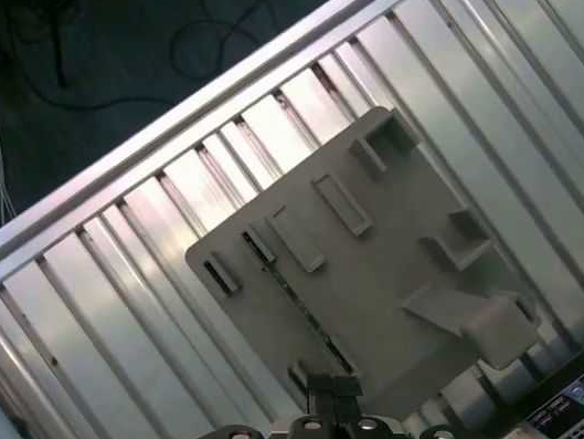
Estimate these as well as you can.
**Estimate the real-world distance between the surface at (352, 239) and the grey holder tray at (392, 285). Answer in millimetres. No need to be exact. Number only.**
50

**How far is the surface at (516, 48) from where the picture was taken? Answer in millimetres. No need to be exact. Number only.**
372

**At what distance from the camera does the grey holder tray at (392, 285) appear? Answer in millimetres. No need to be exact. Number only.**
352

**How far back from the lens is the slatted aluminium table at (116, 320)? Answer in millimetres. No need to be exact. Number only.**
359

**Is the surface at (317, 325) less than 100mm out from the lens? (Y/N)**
N

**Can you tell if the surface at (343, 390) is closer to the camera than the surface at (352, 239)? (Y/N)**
Y

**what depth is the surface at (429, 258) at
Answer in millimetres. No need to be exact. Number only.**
352

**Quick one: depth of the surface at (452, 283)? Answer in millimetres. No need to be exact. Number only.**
353

